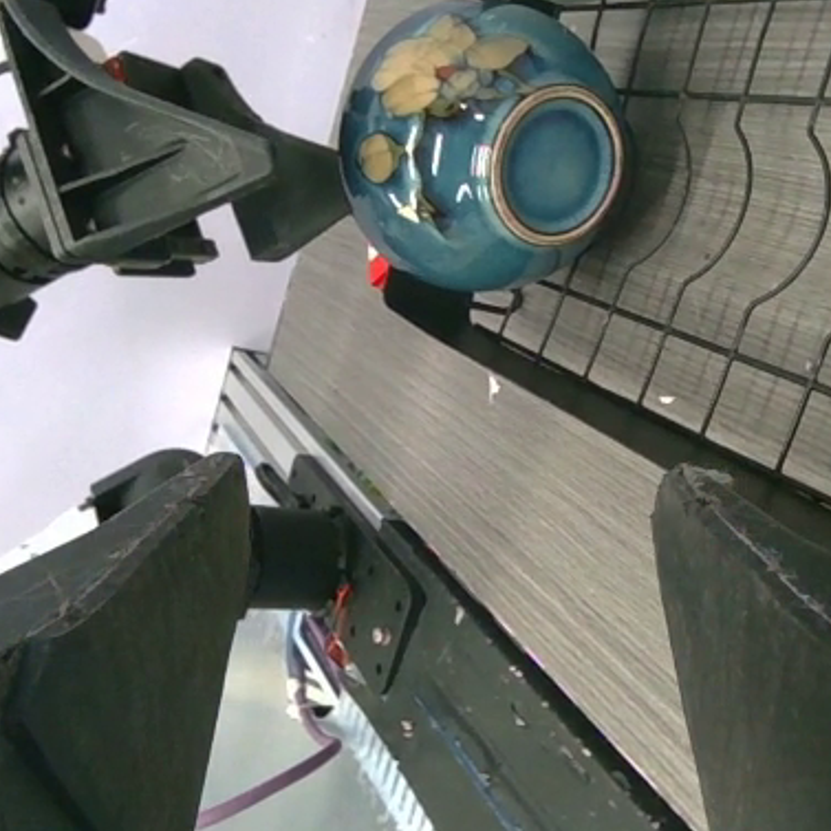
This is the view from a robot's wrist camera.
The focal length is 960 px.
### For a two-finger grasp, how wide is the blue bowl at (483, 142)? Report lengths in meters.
About 0.111 m.

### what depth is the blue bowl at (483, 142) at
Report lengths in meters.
About 0.342 m.

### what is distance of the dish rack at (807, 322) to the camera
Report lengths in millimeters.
About 336 mm.

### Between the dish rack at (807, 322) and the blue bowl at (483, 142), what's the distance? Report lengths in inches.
About 5.2 in.

